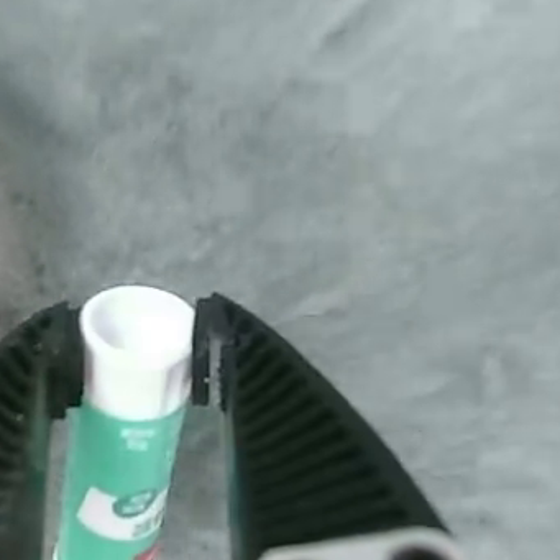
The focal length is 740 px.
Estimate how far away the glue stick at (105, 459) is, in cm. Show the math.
Actual size ~ 2.0 cm
Endpoints: (65, 454), (173, 469)
Apparent size = sqrt((173 - 65)**2 + (469 - 454)**2) = 109 px
Depth = focal length * actual size / apparent size = 740 * 2.0 / 109 = 13.6 cm
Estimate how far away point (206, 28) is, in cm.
14.5
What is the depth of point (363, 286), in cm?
16.0
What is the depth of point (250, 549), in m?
0.084
